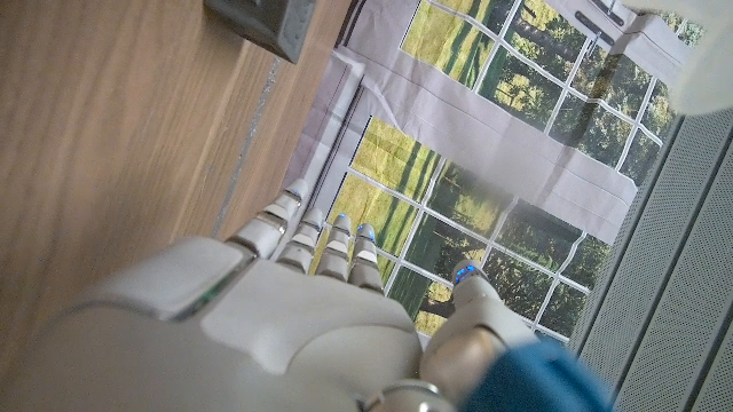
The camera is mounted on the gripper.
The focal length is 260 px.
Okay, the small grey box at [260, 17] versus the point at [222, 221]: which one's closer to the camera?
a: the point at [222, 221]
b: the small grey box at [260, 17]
b

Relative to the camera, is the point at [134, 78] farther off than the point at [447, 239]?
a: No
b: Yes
a

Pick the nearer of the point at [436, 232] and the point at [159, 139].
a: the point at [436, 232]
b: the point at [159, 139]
b

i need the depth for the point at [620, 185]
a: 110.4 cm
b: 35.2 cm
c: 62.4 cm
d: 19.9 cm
c

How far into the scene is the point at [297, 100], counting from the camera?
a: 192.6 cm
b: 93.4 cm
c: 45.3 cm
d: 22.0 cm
c

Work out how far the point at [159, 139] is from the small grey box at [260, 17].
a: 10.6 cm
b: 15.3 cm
a

